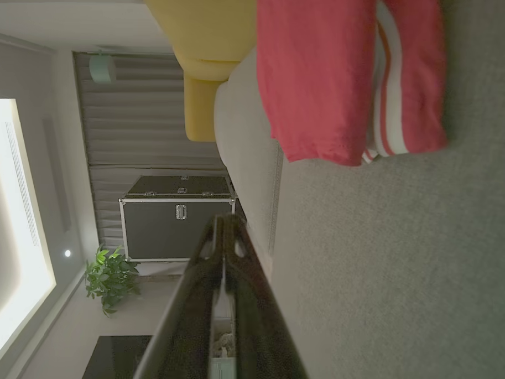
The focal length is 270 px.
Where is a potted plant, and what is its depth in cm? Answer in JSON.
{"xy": [108, 277], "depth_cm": 330.4}
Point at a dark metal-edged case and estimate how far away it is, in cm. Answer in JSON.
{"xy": [177, 218], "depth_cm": 280.7}
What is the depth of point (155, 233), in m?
2.85
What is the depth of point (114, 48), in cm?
294.5
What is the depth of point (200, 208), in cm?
279.2
